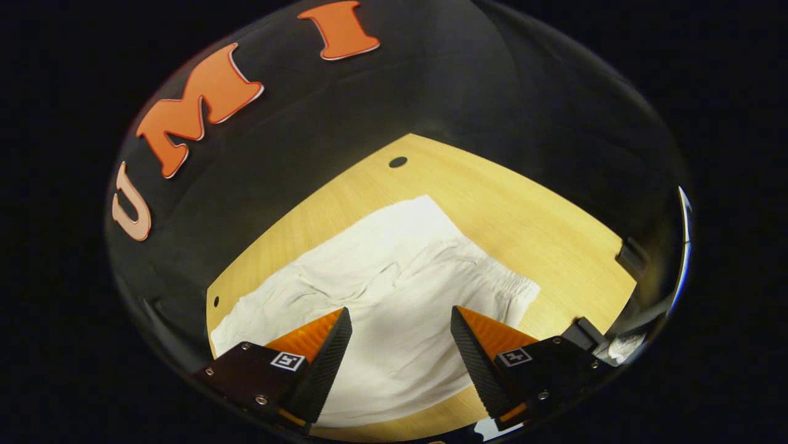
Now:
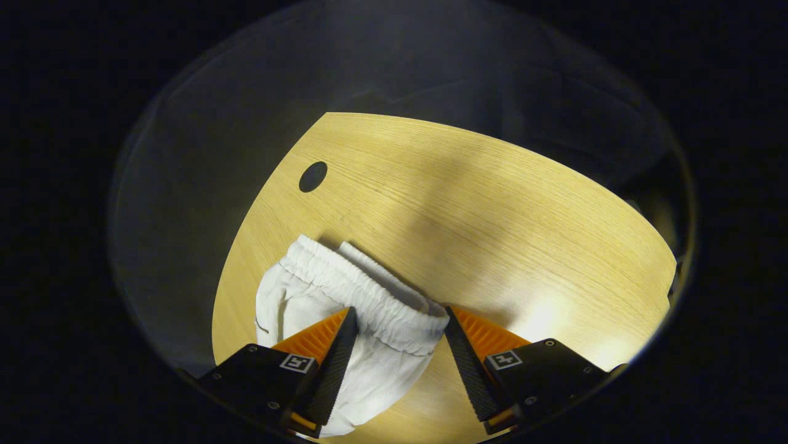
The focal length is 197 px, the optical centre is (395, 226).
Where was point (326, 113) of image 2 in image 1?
[409, 134]
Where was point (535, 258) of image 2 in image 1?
[496, 203]
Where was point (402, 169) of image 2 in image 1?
[447, 166]
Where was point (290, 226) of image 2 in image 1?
[379, 180]
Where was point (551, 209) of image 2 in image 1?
[510, 188]
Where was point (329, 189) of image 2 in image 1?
[407, 169]
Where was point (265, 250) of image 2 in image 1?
[355, 190]
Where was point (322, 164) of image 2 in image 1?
[404, 158]
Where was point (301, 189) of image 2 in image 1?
[390, 166]
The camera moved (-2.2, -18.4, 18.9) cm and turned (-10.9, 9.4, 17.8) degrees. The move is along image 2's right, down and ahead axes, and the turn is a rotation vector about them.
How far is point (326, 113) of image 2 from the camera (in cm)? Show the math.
Same point in image 1: (409, 134)
Lens distortion: too large to triangulate
Depth by eye ~ 34.6 cm
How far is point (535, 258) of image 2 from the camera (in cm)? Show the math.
Same point in image 1: (496, 203)
Lens distortion: too large to triangulate
Depth by eye ~ 13.4 cm
